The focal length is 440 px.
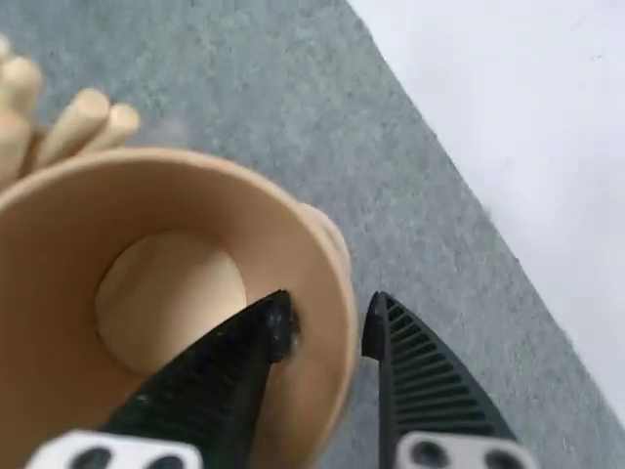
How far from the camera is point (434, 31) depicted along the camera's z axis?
0.31 meters

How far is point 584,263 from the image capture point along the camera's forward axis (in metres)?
0.31

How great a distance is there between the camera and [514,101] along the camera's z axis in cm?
29.3

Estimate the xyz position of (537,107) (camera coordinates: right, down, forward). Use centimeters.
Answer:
(14.6, -7.8, 28.4)

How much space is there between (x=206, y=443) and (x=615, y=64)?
274mm

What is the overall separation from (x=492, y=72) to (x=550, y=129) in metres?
0.05

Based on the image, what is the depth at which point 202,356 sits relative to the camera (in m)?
0.10

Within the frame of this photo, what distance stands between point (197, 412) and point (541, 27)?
10.90 inches

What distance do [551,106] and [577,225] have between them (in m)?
0.09

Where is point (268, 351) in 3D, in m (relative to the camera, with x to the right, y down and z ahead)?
(-0.010, 0.032, 0.116)

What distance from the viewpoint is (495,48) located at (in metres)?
0.28

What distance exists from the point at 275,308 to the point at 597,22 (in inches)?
9.30

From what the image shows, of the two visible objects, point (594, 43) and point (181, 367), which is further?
point (594, 43)

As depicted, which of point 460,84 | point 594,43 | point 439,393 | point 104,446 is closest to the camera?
point 104,446

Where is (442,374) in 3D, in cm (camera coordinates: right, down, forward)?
(2.9, 3.1, 9.7)

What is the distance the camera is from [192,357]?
0.322ft

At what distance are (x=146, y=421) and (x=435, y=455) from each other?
51 mm

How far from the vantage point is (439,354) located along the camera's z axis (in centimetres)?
10.4

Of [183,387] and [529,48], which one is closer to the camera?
[183,387]

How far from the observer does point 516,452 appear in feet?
0.25

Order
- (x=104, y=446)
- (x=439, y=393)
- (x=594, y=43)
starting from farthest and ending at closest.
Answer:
(x=594, y=43)
(x=439, y=393)
(x=104, y=446)

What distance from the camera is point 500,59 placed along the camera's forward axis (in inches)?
11.24

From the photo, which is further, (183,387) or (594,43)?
(594,43)
